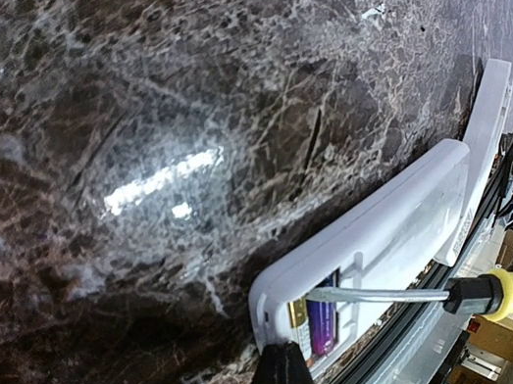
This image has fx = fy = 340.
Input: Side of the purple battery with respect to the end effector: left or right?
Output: Pretty sure it's right.
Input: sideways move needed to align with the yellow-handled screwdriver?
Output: Probably 7 cm right.
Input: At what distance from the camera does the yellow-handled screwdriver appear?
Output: Maybe 9 cm.
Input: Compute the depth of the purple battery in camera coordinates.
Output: About 10 cm from the camera.
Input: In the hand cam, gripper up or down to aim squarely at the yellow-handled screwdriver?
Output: Move up in the image.
